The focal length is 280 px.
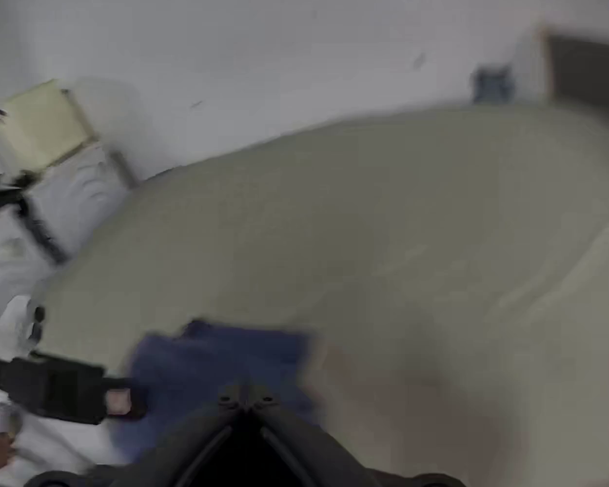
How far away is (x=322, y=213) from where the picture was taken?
1.637 ft

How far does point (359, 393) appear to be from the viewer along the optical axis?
235mm

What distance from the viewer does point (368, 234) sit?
0.41 metres

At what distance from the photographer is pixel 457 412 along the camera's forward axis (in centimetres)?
19.5

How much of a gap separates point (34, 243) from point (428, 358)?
1.32 meters

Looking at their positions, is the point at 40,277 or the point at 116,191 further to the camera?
the point at 116,191

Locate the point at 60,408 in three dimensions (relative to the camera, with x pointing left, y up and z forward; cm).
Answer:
(16.6, -11.7, 11.7)

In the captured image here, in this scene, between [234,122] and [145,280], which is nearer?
[145,280]

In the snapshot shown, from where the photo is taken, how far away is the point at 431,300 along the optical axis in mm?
291

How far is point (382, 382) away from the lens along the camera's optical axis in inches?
9.33

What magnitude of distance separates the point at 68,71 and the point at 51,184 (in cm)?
80.0

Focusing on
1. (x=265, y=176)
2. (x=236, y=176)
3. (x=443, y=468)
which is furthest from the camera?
(x=236, y=176)

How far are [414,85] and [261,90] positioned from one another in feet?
2.06

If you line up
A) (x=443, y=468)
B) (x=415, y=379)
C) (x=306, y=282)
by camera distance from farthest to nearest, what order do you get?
(x=306, y=282) → (x=415, y=379) → (x=443, y=468)

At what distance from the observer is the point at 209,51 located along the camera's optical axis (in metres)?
0.97

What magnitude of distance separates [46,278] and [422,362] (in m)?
1.28

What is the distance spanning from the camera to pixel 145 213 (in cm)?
85.8

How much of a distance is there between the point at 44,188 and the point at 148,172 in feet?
2.10

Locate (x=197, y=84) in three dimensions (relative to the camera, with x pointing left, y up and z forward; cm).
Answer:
(44.9, 73.8, 106.5)

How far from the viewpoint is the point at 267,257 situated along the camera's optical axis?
1.435ft

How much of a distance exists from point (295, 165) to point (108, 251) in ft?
2.04

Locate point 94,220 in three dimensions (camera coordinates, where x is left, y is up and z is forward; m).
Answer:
(1.006, 0.132, 1.075)

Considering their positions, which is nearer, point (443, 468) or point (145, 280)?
point (443, 468)
